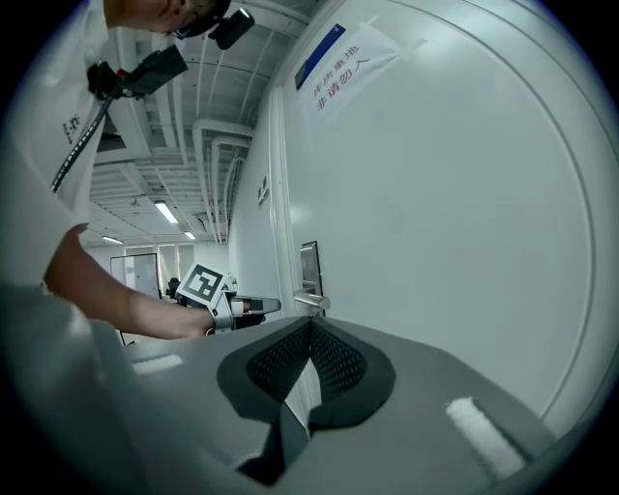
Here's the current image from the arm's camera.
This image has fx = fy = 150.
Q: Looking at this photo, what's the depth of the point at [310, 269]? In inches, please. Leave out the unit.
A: 14
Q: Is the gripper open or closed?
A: The gripper's fingers are touching at the tips, so it looks closed.
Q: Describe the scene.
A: A gripper with dark textured fingers is in front of a white door with a metal handle and a paper sign in red Chinese characters. On the left, a person in a white top has a device with a black-and-white square marker at their hand. Behind them is a room with exposed white pipes and ceiling lights.
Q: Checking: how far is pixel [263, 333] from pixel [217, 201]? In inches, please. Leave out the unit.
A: 105
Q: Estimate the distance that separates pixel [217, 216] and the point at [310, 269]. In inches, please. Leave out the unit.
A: 121
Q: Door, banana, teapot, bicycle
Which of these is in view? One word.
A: Door
